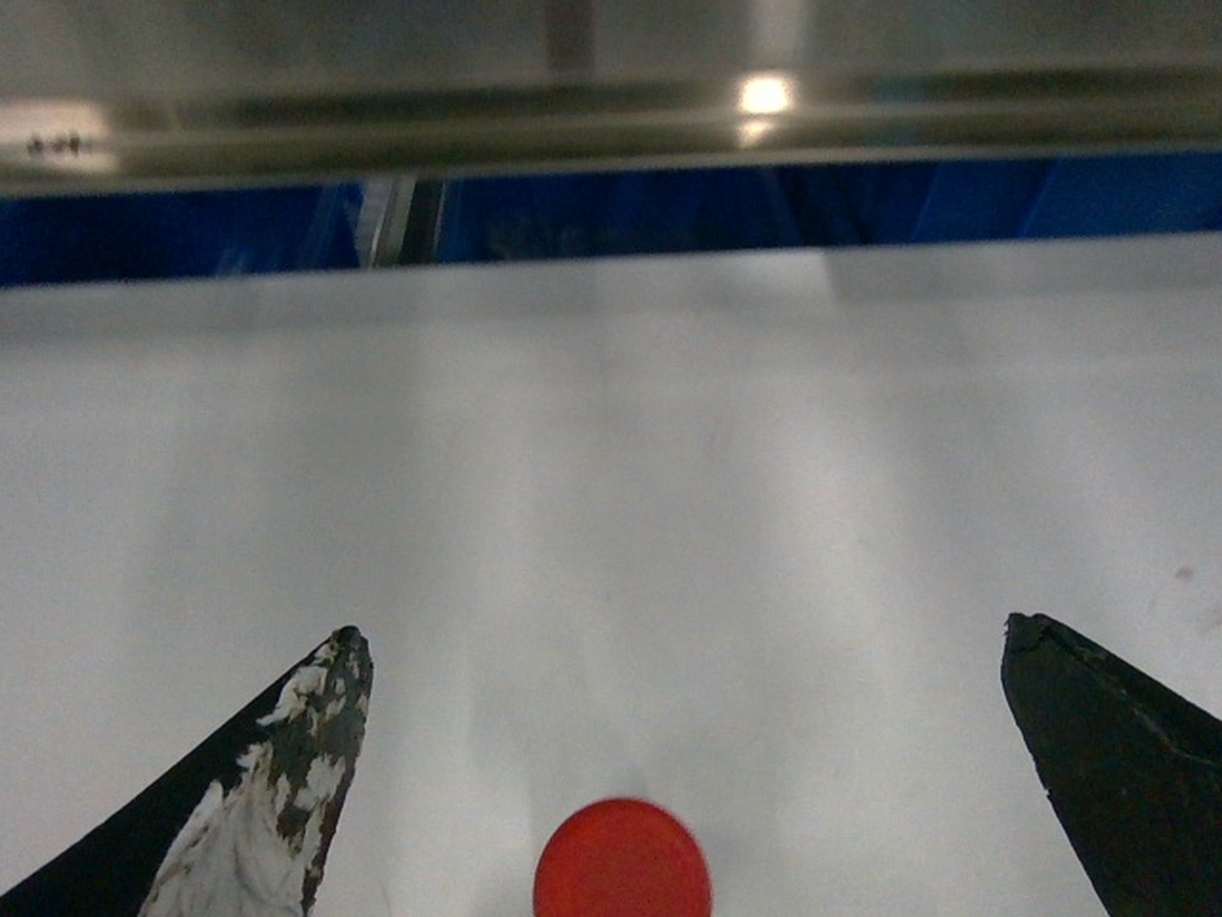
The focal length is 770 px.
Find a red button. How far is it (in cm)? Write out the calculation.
Pixel: (621, 858)
Edges: (541, 857), (701, 857)
Size in the image = 701 - 541 = 160 px
Actual size ≈ 3.3 cm
Distance from the camera = focal length × actual size / size in the image = 770 × 3.3 / 160 = 15.9 cm
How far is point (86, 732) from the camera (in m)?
0.254
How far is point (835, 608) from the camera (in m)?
0.273
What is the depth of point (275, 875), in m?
0.077
